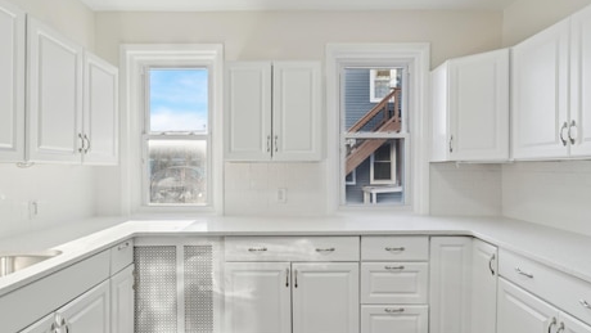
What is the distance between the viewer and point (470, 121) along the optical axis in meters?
2.85

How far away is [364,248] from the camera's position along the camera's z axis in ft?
8.65

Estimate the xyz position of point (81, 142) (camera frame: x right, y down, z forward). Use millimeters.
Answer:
(-1302, -148, 2376)

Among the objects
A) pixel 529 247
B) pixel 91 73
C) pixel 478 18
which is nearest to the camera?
pixel 529 247

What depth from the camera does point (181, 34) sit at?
3286mm

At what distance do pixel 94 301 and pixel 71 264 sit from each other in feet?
1.15

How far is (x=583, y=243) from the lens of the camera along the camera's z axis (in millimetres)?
2145

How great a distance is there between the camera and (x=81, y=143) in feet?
7.80

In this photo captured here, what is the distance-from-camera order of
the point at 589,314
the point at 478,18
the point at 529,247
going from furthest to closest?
the point at 478,18, the point at 529,247, the point at 589,314

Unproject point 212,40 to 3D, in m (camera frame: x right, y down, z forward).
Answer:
(-0.69, -1.05, 3.29)

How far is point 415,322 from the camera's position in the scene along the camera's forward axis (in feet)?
8.66

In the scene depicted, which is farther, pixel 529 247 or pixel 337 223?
pixel 337 223

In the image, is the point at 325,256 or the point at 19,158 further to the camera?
the point at 325,256

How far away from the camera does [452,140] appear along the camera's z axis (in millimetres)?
2932

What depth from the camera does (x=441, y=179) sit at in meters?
3.33

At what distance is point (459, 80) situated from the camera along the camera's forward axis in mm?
2901

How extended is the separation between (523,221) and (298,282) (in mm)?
1758

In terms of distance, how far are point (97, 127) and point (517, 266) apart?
2651 mm

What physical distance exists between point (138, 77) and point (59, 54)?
1.21 metres

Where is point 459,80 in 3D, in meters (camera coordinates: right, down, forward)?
(1.19, -0.62, 2.90)

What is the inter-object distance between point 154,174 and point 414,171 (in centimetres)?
223

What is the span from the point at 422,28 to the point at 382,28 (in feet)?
1.09

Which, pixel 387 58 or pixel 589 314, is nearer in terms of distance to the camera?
pixel 589 314
